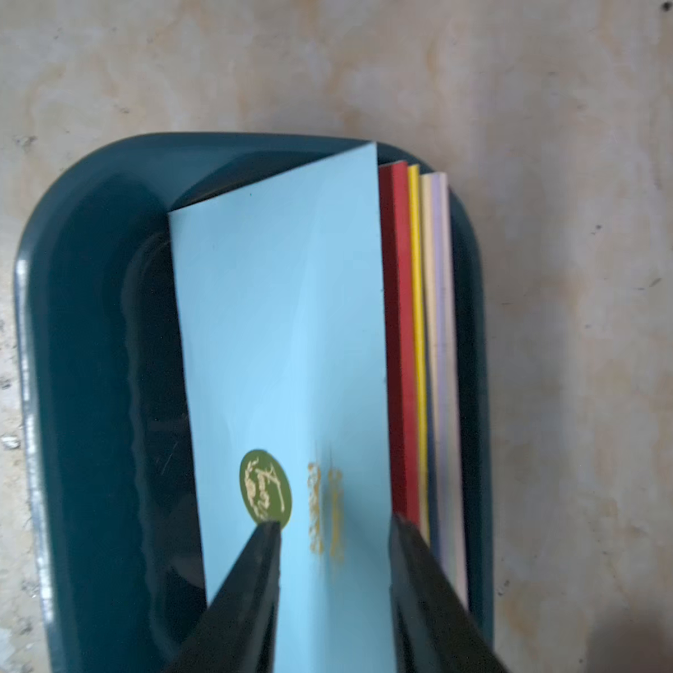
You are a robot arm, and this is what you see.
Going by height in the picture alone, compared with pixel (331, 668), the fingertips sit higher.
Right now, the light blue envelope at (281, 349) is 0.052 metres from the gripper tips.
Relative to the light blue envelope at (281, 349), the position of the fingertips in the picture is lower.
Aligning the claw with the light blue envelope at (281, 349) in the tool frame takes 0.014 metres to the left and 0.030 metres up.
